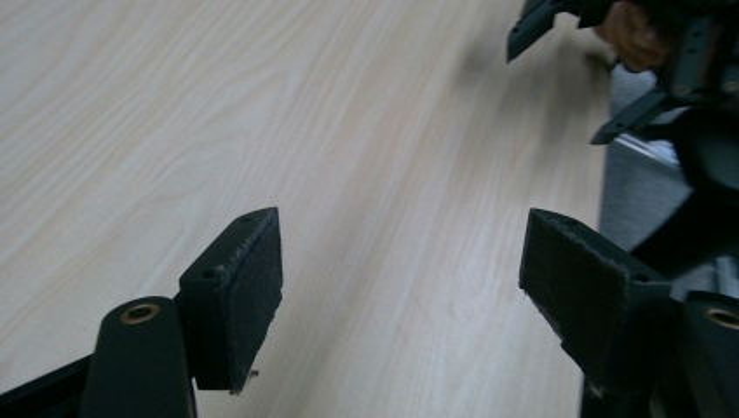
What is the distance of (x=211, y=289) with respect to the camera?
0.07 m

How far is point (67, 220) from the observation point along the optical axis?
0.19 metres

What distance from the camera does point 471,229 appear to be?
23.6cm

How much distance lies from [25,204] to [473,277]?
243mm

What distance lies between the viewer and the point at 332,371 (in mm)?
186

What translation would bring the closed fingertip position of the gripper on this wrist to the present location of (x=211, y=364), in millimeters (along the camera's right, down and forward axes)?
(-39, 21, -44)

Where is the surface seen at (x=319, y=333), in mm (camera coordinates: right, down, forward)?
(-25, 63, 192)

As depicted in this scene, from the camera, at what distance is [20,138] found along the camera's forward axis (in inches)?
8.14

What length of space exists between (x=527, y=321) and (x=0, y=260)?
27.2cm

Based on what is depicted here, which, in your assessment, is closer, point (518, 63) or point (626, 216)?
point (518, 63)

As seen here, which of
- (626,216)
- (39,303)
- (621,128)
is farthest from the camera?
(626,216)

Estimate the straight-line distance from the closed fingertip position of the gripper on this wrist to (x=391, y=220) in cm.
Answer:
11.4

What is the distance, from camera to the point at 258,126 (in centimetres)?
23.9

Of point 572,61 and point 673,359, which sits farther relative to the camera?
point 572,61

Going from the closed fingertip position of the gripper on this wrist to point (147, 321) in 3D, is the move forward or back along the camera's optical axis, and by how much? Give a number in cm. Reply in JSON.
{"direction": "back", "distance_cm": 5.0}

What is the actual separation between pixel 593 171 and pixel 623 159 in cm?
112.1

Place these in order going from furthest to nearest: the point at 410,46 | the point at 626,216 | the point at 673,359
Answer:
1. the point at 626,216
2. the point at 410,46
3. the point at 673,359

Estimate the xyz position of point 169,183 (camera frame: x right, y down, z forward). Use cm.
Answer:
(-11.2, -1.4, 21.2)

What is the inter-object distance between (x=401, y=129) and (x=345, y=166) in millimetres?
51

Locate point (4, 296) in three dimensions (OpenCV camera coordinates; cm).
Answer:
(-16.8, 4.0, 17.3)

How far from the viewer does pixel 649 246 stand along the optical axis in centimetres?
37.0

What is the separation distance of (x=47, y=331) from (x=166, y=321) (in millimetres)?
159

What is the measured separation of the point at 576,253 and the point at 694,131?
31.1cm

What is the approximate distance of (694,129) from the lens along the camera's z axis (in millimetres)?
296

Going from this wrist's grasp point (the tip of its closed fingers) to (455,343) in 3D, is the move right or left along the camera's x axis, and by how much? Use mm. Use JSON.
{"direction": "right", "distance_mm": 37}

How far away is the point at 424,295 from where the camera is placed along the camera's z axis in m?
0.21

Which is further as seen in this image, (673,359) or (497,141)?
(497,141)
